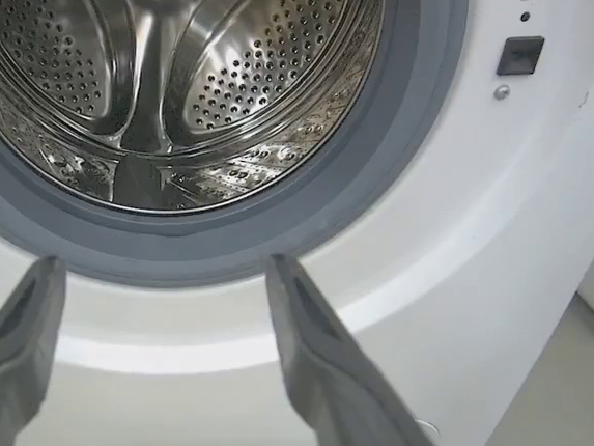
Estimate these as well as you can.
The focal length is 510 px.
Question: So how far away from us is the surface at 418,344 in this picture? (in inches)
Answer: 17.7 inches

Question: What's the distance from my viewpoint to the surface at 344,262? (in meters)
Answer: 0.411 meters

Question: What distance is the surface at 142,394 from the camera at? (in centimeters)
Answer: 43.0 centimeters

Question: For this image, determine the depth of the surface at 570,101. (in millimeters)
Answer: 349 millimeters

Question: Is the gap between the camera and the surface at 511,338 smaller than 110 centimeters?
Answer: Yes

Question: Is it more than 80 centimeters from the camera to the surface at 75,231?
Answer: No

